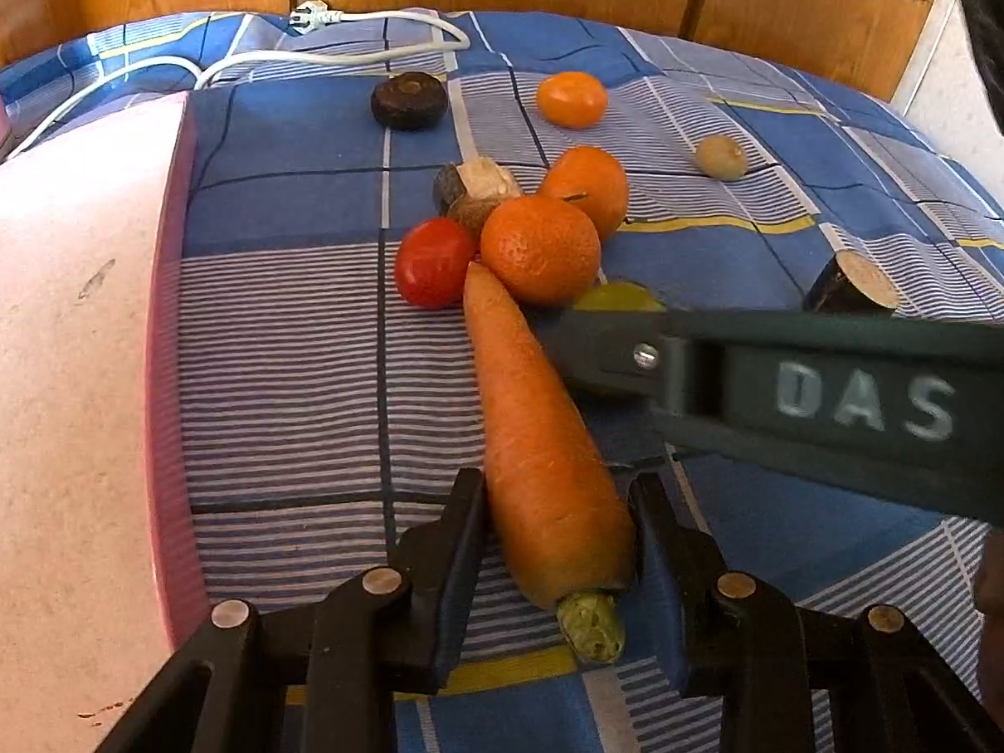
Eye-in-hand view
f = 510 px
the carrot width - 25 millimetres
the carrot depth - 96 millimetres
